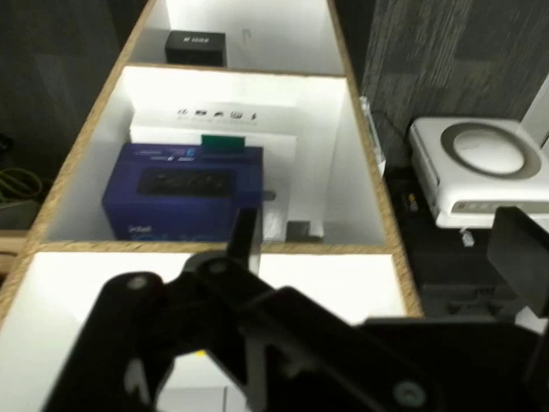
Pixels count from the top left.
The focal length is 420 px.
I'd like the distance from the camera to the surface at (112,377). A rough figure will do.
79 millimetres

Can you estimate how far the surface at (337,363) is from the surface at (462,367)? A rough figure will do.
28 millimetres

Work out how far the surface at (462,367) is from the camera's viewpoint. A rough figure will do.
81 millimetres

Check: the surface at (297,331) nearer than 100 millimetres to camera?
yes

Let me know the depth of the surface at (337,363). A rough figure will do.
74 millimetres

What's the distance to the surface at (255,323) from the camera position? A rough figure will do.
94 millimetres

Give the depth of the surface at (321,369) relative to the camera. A rough figure will do.
77 millimetres

Estimate the camera's range to the surface at (524,333). A rough figure will do.
91 millimetres

